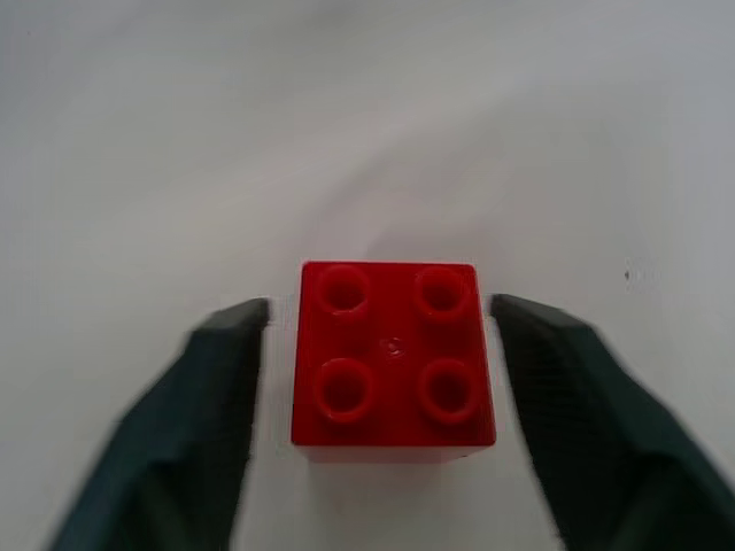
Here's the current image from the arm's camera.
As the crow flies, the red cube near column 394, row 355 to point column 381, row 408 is 1 cm.
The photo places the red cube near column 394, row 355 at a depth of 9 cm.
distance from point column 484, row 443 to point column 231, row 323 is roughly 5 cm
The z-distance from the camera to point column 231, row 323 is 9 cm.
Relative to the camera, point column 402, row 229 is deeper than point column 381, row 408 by 5 cm.
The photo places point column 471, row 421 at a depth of 8 cm.
